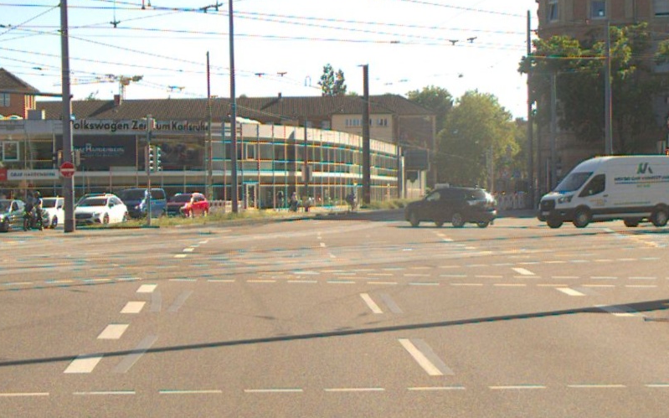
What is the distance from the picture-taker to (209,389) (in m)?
11.1

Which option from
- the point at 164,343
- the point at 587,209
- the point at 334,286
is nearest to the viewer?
the point at 164,343

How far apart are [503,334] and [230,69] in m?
61.8

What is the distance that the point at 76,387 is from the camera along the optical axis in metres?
11.3

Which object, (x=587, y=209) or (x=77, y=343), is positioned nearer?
(x=77, y=343)

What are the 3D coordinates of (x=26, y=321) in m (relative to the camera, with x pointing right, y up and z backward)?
(-3.87, -1.34, -16.78)

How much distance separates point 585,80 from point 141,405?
7128 cm

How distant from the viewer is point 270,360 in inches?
505

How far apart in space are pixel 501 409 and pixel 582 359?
11.8ft

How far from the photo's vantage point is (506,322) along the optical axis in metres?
17.1

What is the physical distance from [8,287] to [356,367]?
1048cm

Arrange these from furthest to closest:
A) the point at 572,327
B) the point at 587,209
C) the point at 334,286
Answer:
the point at 587,209, the point at 334,286, the point at 572,327

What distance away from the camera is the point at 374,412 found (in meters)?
9.96

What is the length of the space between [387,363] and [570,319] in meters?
5.25

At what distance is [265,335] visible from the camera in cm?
1543

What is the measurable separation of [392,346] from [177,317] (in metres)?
3.93

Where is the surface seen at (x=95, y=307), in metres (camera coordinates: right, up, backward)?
(-3.28, -1.28, -18.38)

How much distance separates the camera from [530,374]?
482 inches

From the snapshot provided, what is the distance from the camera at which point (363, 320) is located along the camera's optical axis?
1714 centimetres

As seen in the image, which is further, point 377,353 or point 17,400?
point 377,353

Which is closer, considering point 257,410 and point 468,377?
point 257,410

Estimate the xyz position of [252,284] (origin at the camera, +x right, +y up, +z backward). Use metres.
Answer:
(-1.37, -1.20, -22.45)

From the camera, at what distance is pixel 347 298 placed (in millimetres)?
20035
